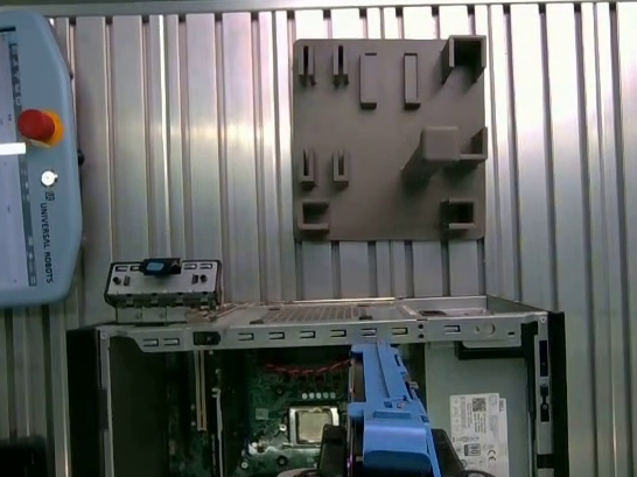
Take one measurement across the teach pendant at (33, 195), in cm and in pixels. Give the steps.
True size ≈ 29.0 cm
Edges: (33, 13), (33, 303)
Apparent size = 303 − 13 = 290 px
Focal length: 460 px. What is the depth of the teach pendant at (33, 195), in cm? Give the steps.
Depth = focal length × true size ÷ apparent size = 460 × 29.0 ÷ 290 = 46.0 cm
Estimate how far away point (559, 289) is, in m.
0.509
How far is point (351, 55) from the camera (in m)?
0.489
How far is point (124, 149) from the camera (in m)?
0.498
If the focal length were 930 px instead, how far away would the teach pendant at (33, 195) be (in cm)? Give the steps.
Depth = focal length × true size ÷ apparent size = 930 × 29.0 ÷ 290 = 93.0 cm
